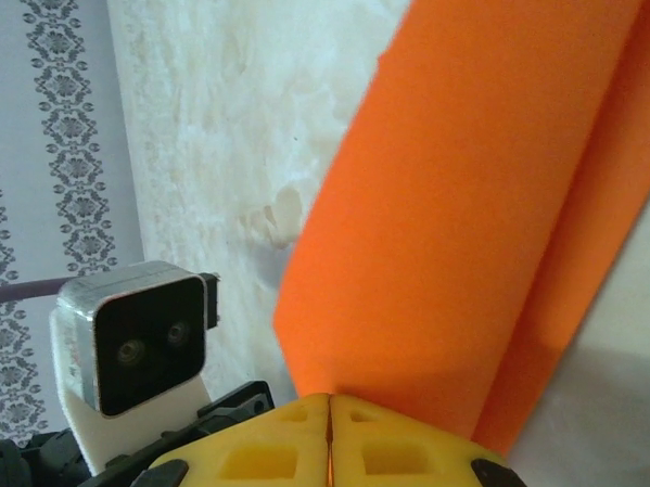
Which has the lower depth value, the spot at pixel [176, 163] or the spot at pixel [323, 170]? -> The spot at pixel [323, 170]
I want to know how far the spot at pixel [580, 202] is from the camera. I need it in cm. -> 7.4cm
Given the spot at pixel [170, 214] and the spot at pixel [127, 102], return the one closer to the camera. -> The spot at pixel [170, 214]
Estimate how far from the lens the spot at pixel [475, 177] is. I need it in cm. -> 7.8cm
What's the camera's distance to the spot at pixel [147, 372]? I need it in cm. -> 14.3cm
